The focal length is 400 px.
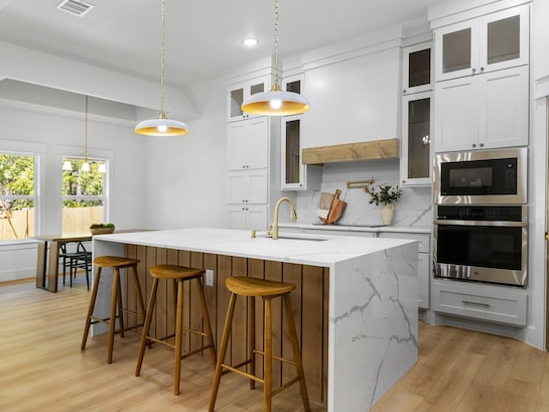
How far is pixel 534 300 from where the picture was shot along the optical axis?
10.8 ft

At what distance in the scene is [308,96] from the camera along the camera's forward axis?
4.76 metres

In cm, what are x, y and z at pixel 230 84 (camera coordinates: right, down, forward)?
(-60, -166, 540)

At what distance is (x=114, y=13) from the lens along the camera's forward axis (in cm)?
371

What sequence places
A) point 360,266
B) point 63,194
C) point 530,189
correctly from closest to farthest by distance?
1. point 360,266
2. point 530,189
3. point 63,194

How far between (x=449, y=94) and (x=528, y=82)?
60 cm

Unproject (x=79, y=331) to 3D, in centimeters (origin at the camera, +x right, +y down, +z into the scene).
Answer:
(-174, 112, 350)

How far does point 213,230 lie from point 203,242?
1.02m

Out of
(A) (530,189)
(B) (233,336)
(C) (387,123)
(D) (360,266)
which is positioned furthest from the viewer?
(C) (387,123)

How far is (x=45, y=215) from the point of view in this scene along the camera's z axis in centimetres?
606

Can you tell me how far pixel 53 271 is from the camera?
506 centimetres

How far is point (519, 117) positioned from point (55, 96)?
575 centimetres

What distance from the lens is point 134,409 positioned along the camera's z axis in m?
2.21

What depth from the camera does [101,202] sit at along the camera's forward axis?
691cm

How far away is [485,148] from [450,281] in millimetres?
1214

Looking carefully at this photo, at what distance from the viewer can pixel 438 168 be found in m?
3.73

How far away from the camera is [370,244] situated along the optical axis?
261 cm

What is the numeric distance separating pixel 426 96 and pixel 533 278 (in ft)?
6.23

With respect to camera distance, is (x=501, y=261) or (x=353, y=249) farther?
(x=501, y=261)

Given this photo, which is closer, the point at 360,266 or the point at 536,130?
the point at 360,266

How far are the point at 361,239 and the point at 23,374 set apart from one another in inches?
97.9

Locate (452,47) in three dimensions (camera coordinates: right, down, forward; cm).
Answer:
(163, -144, 369)
